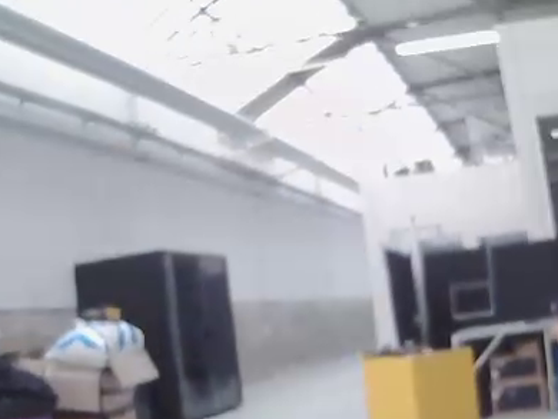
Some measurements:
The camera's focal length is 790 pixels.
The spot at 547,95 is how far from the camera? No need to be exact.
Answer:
About 5.01 meters.
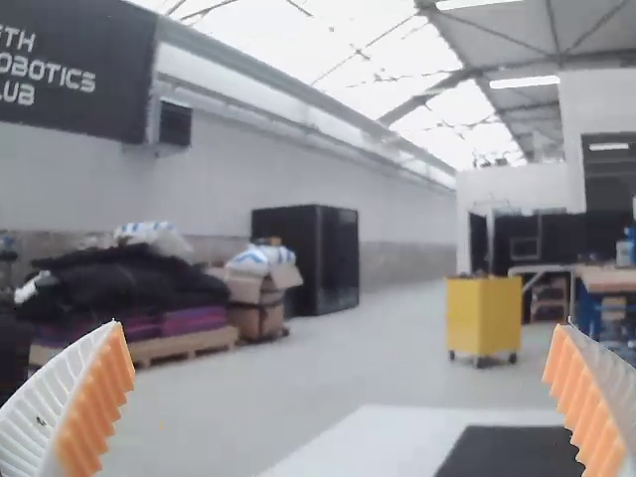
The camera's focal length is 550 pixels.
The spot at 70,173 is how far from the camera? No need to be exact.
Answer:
About 2.12 meters.
